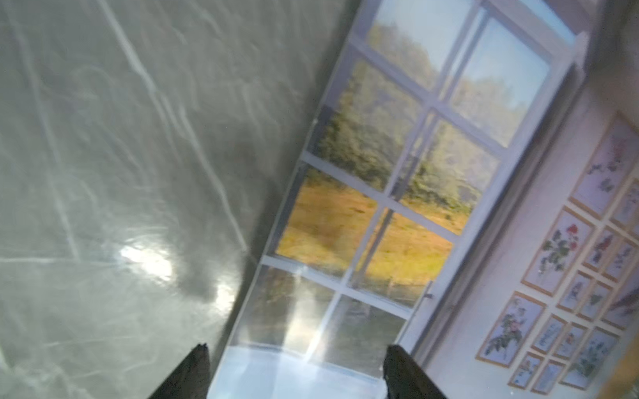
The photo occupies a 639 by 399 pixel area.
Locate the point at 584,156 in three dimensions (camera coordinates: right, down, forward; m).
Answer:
(0.147, -0.022, 0.157)

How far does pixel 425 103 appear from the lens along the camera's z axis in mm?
120

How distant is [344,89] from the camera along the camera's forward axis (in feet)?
0.359

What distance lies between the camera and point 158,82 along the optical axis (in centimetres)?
8.9

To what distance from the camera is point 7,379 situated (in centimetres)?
9.2

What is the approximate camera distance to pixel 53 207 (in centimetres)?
8.6

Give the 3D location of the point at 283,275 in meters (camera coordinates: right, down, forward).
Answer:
(-0.017, 0.033, 0.118)

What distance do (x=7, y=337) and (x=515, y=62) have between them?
0.785ft

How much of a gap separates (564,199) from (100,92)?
230mm

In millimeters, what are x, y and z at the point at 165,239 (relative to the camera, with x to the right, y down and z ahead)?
(-62, 15, 99)

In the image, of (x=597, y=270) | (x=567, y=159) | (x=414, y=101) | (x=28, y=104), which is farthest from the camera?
(x=597, y=270)

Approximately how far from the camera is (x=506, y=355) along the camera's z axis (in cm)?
17.8

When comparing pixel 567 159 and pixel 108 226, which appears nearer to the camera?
pixel 108 226

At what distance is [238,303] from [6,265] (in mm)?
85

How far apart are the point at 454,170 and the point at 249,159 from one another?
0.322 ft

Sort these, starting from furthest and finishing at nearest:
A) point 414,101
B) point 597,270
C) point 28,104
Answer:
point 597,270
point 414,101
point 28,104

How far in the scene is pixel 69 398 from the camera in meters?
0.100

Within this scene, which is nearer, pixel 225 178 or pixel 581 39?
pixel 225 178

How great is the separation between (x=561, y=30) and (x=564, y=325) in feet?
0.575

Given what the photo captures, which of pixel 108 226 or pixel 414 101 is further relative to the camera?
pixel 414 101

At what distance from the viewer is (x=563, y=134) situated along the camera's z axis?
14.8 cm

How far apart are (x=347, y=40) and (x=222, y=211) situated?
8.0 centimetres

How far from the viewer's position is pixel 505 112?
13.4 cm
